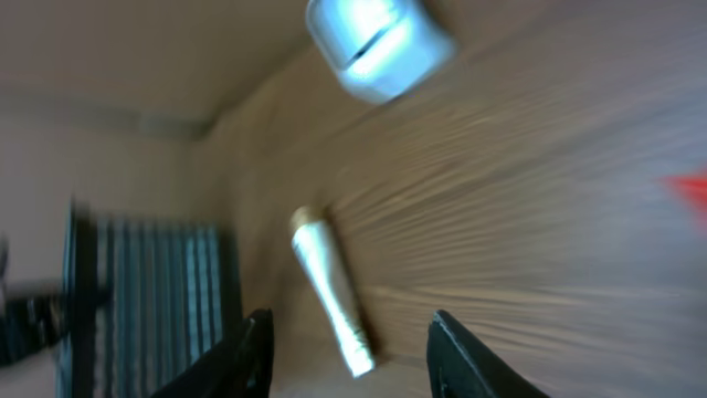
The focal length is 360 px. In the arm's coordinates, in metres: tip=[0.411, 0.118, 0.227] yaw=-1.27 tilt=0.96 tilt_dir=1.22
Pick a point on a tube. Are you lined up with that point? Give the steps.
Tube: pixel (313, 238)
Spot straight below the gripper: (603, 269)
Gap right in the picture ≈ -0.310 m
Gap up in the picture ≈ 0.014 m
Picture right, in the arm's axes = (cos(yaw), sin(yaw)) = (cos(-1.27), sin(-1.27)) = (0.296, -0.955)
Picture up, in the arm's axes = (-sin(yaw), cos(yaw)) = (0.955, 0.296)
Move = gap right × picture right + gap up × picture up = -0.310 × (0.296, -0.955) + 0.014 × (0.955, 0.296) = (-0.078, 0.300) m
Target = tip + move = (0.411, 0.118) + (-0.078, 0.300) = (0.333, 0.418) m
Distance to move = √((-0.078)² + 0.300²) = 0.310 m
Lined up (within 0.02 m)? 0.310 ≥ 0.02, so no
